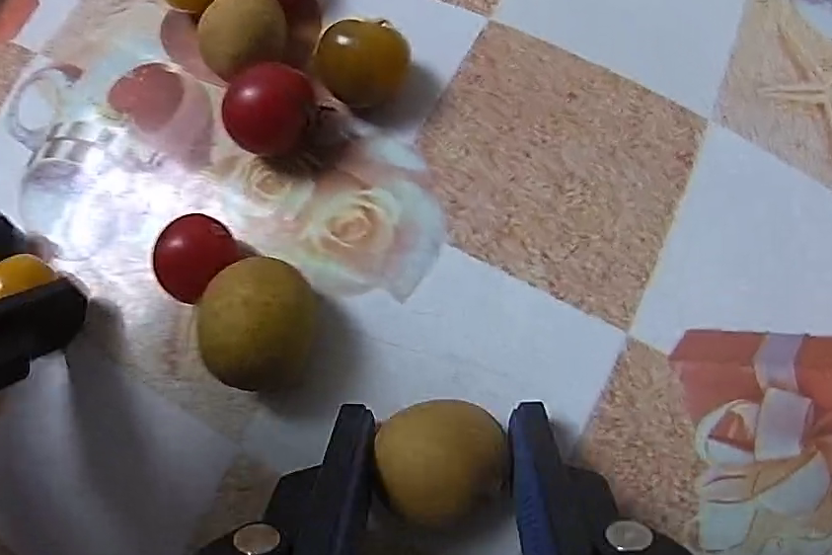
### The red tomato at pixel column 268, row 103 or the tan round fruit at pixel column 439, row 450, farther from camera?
red tomato

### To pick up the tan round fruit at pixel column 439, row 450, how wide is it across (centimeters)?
2.6

